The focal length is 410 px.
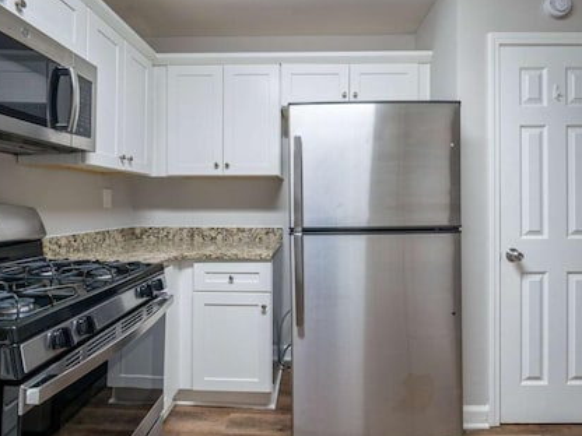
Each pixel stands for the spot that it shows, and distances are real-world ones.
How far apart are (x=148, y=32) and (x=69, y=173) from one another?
52.6 inches

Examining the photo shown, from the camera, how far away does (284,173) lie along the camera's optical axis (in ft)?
9.38

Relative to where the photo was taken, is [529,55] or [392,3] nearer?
[529,55]

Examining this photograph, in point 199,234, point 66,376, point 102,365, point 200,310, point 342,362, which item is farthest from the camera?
point 199,234

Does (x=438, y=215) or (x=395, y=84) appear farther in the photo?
(x=395, y=84)

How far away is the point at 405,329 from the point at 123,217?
6.68 feet

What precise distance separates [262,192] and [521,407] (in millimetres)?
2084

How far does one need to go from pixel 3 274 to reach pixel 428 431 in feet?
6.10

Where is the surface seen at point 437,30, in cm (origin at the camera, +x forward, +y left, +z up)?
(245, -88, 112)

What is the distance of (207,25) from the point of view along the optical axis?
292cm

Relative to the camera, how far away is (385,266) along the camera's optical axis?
1.86 m

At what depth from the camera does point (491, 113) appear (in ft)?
6.83

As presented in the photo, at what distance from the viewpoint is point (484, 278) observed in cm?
207

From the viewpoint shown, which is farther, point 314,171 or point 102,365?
point 314,171

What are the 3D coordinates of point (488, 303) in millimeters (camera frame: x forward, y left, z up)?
(2056, -1039, -452)

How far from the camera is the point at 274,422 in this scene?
2.16 metres

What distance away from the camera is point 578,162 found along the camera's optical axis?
2.04 m

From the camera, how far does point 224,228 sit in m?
3.01

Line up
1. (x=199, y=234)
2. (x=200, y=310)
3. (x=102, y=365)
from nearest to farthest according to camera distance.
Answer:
1. (x=102, y=365)
2. (x=200, y=310)
3. (x=199, y=234)

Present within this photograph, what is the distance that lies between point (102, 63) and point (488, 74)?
1923 millimetres

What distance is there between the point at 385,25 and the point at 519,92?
116 centimetres

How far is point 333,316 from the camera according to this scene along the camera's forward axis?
73.5 inches

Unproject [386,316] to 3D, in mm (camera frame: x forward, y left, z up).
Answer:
(1853, -448, -460)
